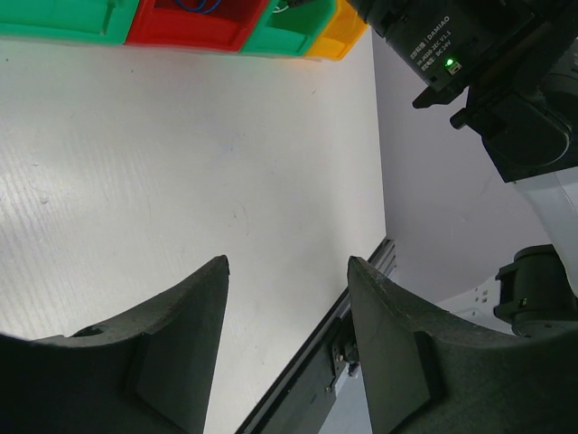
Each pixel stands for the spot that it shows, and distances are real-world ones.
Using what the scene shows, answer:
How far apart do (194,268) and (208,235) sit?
34mm

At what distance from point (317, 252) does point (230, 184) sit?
0.22 meters

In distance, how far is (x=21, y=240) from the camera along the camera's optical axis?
211mm

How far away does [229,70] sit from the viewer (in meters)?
0.36

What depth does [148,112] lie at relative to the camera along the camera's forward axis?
0.925 ft

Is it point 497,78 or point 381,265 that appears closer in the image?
point 497,78

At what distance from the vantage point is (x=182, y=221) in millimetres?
318

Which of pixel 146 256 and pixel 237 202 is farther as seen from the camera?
pixel 237 202

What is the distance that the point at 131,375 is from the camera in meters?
0.06

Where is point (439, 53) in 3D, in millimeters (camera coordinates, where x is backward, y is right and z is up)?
(-200, 84, 96)

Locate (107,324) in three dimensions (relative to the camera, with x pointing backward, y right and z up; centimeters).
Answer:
(-7.9, -4.1, -2.3)

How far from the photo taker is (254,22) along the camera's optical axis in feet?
0.99

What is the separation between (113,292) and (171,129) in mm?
140

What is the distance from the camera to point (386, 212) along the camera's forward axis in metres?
0.88

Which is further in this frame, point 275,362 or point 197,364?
point 275,362

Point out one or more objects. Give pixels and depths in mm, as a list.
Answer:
- bare table [181,164]: 314 mm

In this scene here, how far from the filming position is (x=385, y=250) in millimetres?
849

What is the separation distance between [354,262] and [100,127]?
211 millimetres
